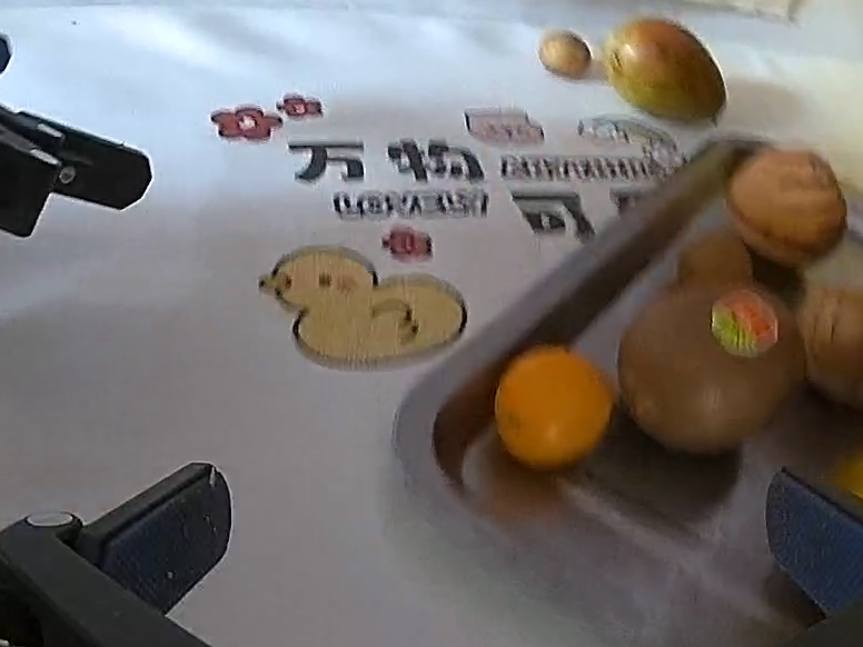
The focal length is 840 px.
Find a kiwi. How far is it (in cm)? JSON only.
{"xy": [713, 356], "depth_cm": 23.8}
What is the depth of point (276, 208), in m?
0.320
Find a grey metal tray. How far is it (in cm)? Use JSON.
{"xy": [645, 541], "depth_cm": 23.3}
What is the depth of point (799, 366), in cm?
24.7
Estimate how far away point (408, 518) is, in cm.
22.5
